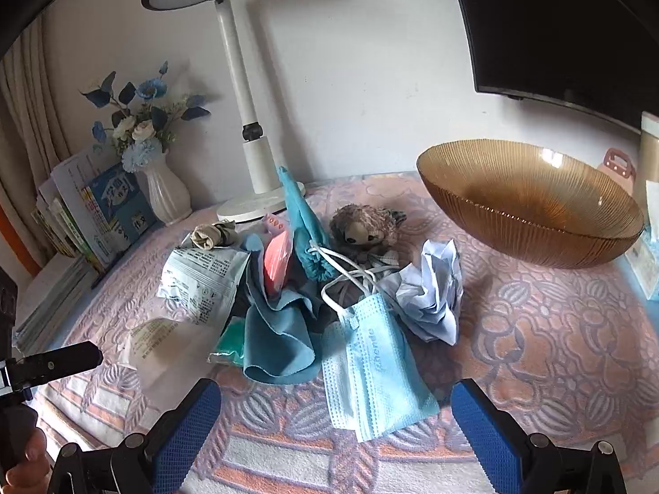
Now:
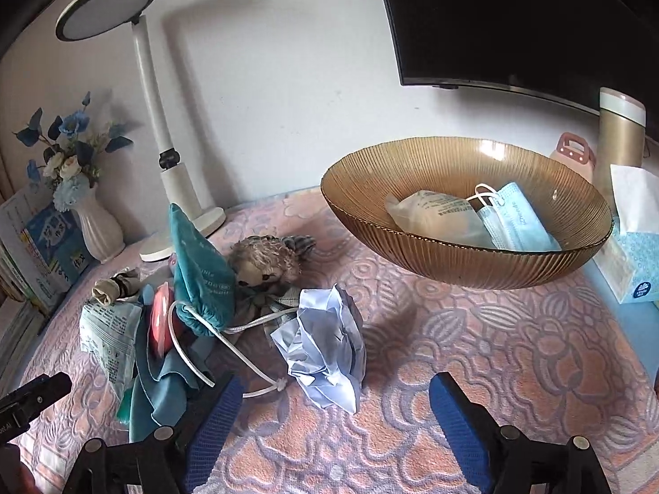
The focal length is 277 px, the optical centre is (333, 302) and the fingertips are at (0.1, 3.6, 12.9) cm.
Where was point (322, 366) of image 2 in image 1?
[432, 304]
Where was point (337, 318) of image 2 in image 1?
[449, 267]
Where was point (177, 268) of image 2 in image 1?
[298, 218]
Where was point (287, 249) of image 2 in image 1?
[390, 217]
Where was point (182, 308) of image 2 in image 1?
[306, 251]
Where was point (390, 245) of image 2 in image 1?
[478, 219]
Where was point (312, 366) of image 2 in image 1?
[423, 304]
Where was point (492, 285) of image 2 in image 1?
[552, 261]
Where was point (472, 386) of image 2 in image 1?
[536, 337]
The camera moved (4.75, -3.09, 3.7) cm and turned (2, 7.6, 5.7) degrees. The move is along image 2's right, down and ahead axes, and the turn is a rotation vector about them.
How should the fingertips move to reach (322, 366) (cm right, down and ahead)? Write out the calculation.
Match in image 1: (432, 304)
Lens distortion: too large to triangulate
Depth ≈ 13.6 cm
Right of the camera = (x - centre x) × depth / focal length = (322 - 333) × 13.6 / 277 = -0.5 cm
Down from the camera = (y - centre y) × depth / focal length = (366 - 302) × 13.6 / 277 = 3.1 cm
From the fingertips = (right, down, depth) - fingertips = (-0.5, 3.1, 13.6) - (0.1, 3.6, 12.9) = (-0.6, -0.5, 0.7) cm
Would closing now pinch that exact spot? maybe
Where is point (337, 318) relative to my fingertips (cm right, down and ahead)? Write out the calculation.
Match in image 1: (449, 267)
Lens distortion: too large to triangulate
Depth ≈ 13.6 cm
Right of the camera = (x - centre x) × depth / focal length = (337 - 333) × 13.6 / 277 = 0.2 cm
Down from the camera = (y - centre y) × depth / focal length = (318 - 302) × 13.6 / 277 = 0.8 cm
From the fingertips = (right, down, depth) - fingertips = (0.2, 0.8, 13.6) - (0.1, 3.6, 12.9) = (0.1, -2.8, 0.7) cm
Would closing now pinch that exact spot? no
